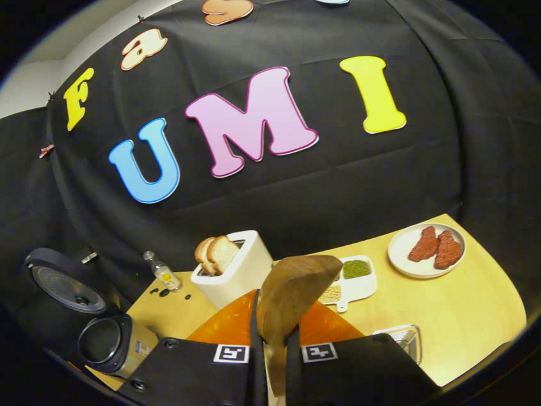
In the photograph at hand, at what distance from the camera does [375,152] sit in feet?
1.977

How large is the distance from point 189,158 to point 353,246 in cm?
62.7

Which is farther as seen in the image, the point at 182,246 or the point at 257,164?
the point at 182,246

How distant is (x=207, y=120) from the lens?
604 millimetres

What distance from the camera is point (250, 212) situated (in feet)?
2.335

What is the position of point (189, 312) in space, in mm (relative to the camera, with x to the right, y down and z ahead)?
(-248, 384, 512)

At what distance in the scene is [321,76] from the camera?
53.4 cm

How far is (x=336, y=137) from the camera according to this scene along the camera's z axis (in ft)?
1.966

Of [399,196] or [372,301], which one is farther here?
[399,196]

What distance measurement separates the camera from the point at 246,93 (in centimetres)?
57.0

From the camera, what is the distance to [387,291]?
359 mm

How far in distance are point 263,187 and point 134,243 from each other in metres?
0.645

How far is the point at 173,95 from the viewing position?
0.574m

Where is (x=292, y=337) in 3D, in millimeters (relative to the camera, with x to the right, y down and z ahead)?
(10, 71, 76)

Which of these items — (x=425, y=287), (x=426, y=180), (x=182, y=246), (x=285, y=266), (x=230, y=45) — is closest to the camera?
(x=285, y=266)

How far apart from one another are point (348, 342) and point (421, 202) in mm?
803

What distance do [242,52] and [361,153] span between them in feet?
1.862
